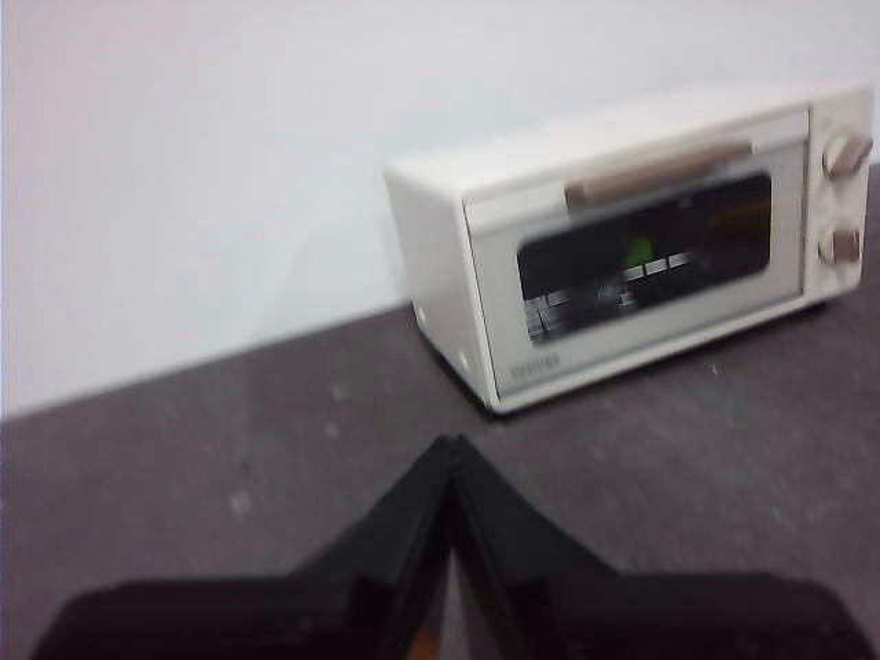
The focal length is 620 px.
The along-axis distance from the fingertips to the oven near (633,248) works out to 0.367 m.
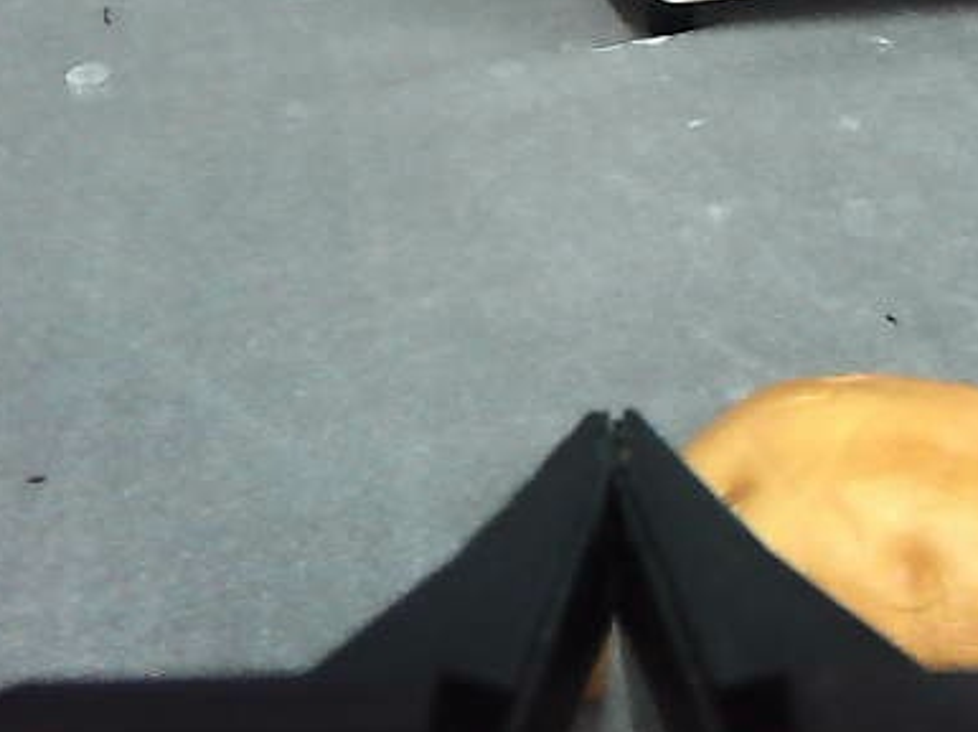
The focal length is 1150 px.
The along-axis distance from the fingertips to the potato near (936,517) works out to 0.057 m.
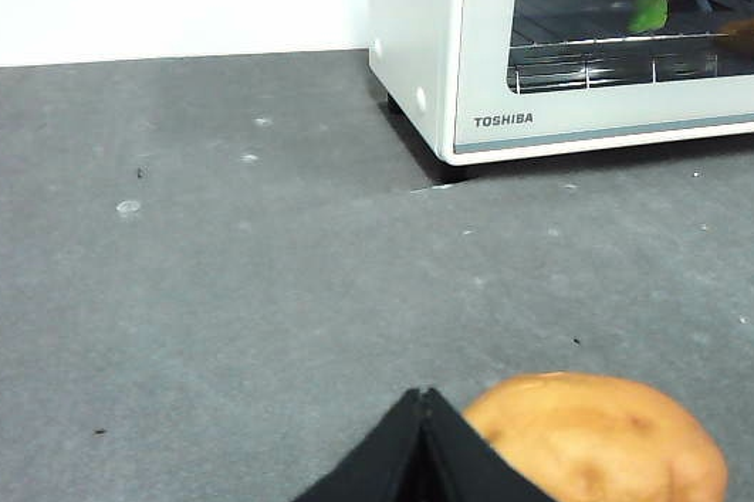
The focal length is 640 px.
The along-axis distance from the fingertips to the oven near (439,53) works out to 0.319 m.
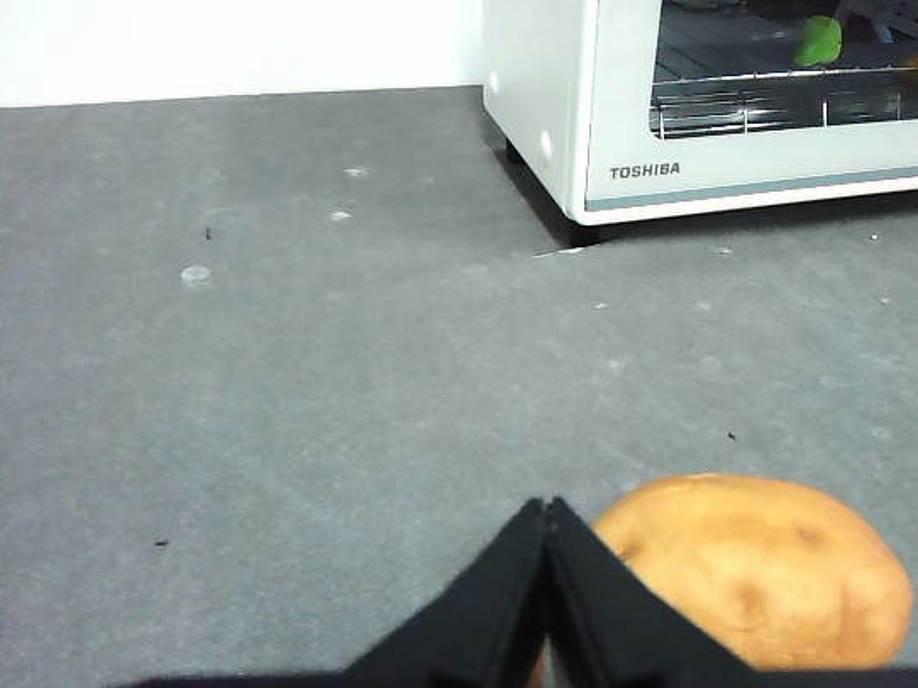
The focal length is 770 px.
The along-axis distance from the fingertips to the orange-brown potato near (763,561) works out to 0.057 m.
